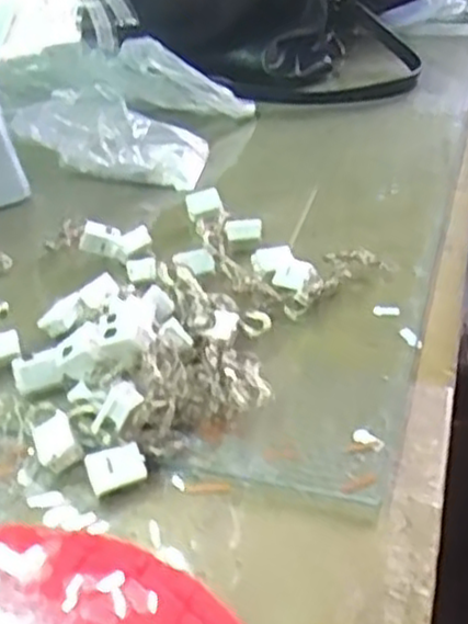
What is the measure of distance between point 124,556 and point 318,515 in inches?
3.65

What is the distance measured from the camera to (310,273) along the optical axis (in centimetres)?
51.9

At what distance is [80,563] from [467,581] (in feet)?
1.201

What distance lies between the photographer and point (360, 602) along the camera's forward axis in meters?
0.351

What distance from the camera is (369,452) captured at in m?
0.419

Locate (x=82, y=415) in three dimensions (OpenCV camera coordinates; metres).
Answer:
(-0.082, 0.055, 0.442)

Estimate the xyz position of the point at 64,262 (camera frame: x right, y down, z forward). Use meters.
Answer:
(-0.128, -0.038, 0.605)

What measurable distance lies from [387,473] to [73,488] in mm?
160

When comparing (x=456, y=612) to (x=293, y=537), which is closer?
(x=293, y=537)

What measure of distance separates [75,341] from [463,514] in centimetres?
34.5

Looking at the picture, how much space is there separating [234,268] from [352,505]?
0.689 ft

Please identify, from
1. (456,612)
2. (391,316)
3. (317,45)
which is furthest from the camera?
(317,45)

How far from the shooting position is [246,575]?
0.366m

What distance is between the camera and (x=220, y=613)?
34.9 cm

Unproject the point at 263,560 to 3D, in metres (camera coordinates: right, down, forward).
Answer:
(0.014, 0.113, 0.371)

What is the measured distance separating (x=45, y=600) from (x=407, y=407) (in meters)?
0.212

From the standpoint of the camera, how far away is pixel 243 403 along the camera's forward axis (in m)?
0.442

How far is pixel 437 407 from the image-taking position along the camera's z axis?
1.459 feet

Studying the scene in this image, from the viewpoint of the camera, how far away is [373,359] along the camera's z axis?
0.485 meters

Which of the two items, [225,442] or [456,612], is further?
[456,612]

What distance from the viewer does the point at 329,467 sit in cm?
40.8

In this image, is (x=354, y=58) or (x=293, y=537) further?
(x=354, y=58)

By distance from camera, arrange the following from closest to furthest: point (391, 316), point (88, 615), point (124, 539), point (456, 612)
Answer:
point (88, 615) → point (124, 539) → point (391, 316) → point (456, 612)
